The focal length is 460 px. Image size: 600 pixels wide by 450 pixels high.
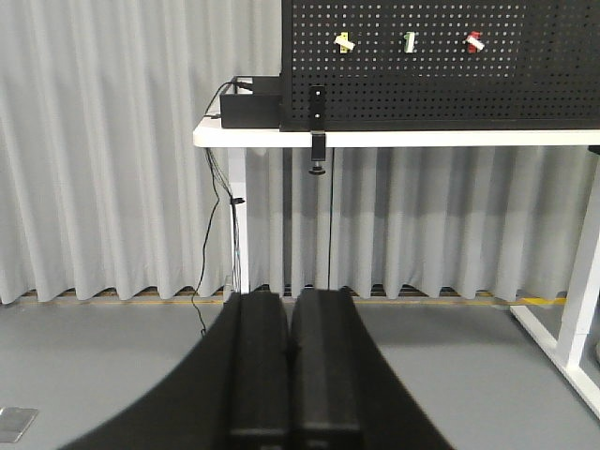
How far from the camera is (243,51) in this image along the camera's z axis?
160.8cm

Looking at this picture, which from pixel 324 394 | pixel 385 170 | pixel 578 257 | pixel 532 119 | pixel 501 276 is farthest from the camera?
pixel 501 276

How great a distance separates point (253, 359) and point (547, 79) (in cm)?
104.6

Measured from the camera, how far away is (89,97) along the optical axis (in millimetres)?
1626

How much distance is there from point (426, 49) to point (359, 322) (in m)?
0.922

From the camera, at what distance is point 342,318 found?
101 millimetres

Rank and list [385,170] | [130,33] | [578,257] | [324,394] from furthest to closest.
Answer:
[385,170] → [130,33] → [578,257] → [324,394]

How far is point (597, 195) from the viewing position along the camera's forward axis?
1333 mm

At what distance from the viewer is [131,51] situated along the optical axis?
1.574 meters

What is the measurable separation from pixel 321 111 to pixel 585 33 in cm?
54.3

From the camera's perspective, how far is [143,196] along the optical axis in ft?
5.829

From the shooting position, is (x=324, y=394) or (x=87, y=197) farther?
(x=87, y=197)

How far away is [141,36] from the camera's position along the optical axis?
1546 mm

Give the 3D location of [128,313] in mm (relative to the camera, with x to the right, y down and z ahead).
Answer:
(-630, 425, 1819)

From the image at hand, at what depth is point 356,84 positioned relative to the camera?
0.940 metres

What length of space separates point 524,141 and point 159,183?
124.4 centimetres

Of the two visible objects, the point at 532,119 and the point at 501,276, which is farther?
the point at 501,276

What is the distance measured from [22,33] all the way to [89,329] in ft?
3.492

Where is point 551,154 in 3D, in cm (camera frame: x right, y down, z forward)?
(96.5, -18.9, 171.2)

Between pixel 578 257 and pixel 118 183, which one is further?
pixel 118 183

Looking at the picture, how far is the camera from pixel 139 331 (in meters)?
1.713

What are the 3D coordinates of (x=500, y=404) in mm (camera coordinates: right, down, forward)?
(632, 598, 1397)

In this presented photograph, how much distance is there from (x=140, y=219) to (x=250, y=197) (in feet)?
1.496
